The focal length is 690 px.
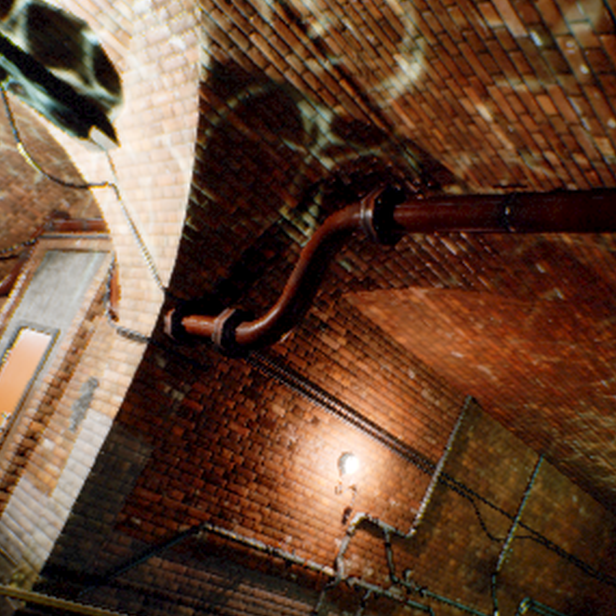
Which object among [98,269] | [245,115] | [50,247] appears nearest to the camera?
[245,115]

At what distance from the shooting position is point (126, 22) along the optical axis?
15.9 feet

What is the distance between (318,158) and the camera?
5188 millimetres

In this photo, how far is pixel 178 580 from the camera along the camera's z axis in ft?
20.9

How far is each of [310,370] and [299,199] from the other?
2330mm

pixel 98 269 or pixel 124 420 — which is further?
pixel 98 269

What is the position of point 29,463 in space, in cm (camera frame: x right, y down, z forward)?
(-281, 159, 676)

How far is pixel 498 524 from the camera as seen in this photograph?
32.5 ft

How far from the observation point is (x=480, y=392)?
8.85 meters

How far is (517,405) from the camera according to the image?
8924mm

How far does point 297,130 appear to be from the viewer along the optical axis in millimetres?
4993

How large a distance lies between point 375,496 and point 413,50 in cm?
549

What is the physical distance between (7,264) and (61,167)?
207 centimetres

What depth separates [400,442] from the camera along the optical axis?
8333 millimetres

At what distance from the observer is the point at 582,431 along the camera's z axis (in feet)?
29.9

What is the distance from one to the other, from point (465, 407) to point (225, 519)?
3.75m

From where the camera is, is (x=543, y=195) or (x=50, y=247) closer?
(x=543, y=195)

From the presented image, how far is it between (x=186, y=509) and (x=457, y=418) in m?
4.04

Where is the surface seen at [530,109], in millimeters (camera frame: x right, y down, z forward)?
(1196, -1036, 3937)

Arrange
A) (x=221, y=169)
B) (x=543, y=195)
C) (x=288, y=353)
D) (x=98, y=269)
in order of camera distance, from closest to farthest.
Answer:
(x=543, y=195) → (x=221, y=169) → (x=288, y=353) → (x=98, y=269)

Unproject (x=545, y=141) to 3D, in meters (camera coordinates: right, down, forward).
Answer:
(1.35, -0.91, 4.14)

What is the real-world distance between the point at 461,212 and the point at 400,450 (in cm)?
478

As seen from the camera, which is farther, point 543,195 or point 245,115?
point 245,115
